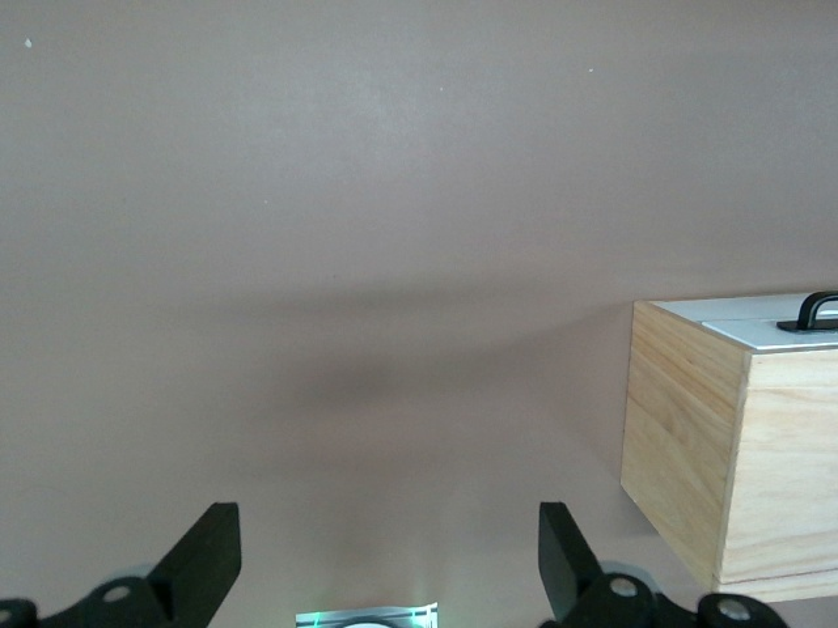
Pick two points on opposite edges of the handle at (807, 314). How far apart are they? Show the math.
Physical span ≈ 3.1 cm
Edges: (807, 297), (807, 331)
Span in the image = 331 - 297 = 34 px
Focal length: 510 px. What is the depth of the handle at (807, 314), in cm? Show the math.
Distance = focal length * physical span / span in the image = 510 * 3.1 / 34 = 46.5 cm
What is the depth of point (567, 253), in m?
0.587
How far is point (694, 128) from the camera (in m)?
0.560
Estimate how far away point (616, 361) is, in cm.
62.8
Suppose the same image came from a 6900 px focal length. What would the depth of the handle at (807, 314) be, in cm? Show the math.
Distance = focal length * physical span / span in the image = 6900 * 3.1 / 34 = 629.1 cm
